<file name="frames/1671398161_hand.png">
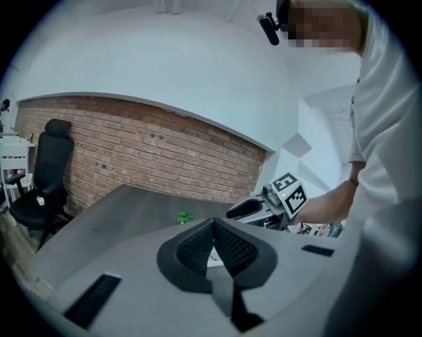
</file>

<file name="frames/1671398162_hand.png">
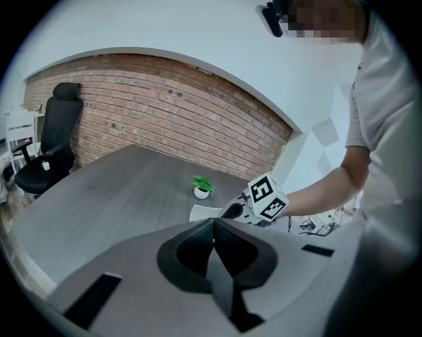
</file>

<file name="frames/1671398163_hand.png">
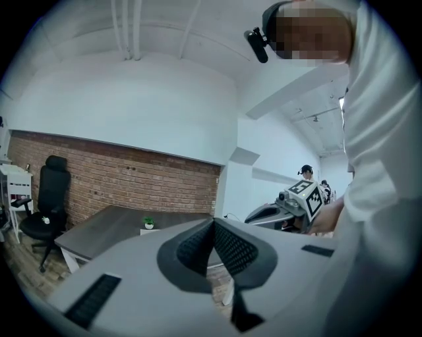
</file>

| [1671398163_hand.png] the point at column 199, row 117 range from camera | 45.1 inches |
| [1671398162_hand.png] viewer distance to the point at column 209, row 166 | 32.6 inches |
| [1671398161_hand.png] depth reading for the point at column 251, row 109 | 30.3 inches |
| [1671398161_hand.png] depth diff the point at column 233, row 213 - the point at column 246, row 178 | -30.3 inches |
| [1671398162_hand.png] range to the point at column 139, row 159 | 19.2 inches |
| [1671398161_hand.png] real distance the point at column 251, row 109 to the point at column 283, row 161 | 24.0 inches |
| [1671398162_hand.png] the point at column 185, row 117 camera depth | 25.8 inches |
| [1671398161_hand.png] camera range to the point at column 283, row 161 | 35.2 inches |
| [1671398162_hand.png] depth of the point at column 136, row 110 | 22.3 inches |
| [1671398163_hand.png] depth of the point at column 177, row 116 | 40.9 inches |
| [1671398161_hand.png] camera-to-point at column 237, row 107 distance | 28.6 inches |
